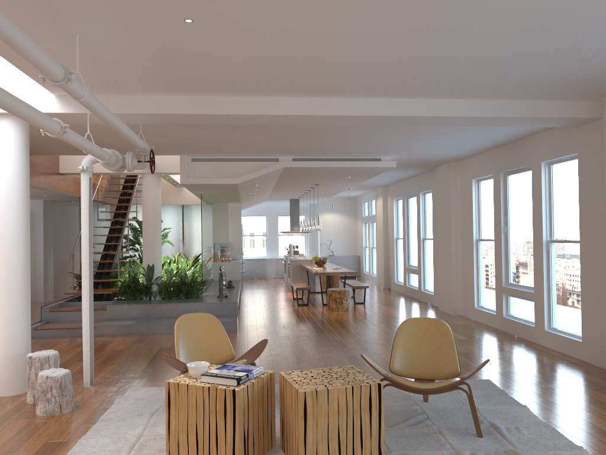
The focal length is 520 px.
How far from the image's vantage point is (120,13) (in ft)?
10.3

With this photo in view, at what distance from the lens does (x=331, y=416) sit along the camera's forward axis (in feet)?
10.5

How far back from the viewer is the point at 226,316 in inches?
334

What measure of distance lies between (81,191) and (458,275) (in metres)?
6.56

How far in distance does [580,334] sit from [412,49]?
414 centimetres

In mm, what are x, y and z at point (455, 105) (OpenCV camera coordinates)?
(1537, -1233, 5293)

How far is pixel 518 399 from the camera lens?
4.55m

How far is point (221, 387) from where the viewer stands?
3260 millimetres

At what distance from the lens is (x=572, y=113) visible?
17.8ft

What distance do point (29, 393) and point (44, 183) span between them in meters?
4.53

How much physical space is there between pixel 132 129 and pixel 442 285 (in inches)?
247

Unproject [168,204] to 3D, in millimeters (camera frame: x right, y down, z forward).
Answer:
(-3413, -595, 13363)

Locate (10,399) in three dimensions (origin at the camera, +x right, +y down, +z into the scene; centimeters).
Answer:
(-266, 156, 479)

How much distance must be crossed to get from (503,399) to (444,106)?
9.26 ft

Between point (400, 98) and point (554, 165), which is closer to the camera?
point (400, 98)

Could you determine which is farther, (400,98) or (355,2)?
(400,98)

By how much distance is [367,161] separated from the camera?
8.39m

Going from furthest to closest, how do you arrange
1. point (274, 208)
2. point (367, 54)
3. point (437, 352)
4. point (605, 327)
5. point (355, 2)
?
point (274, 208) > point (605, 327) > point (437, 352) > point (367, 54) > point (355, 2)

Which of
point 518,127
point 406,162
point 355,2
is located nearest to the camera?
point 355,2

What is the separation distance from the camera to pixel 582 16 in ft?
10.8

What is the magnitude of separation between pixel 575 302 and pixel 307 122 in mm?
3761

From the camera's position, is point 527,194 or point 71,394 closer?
point 71,394

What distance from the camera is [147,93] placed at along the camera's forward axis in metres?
4.92
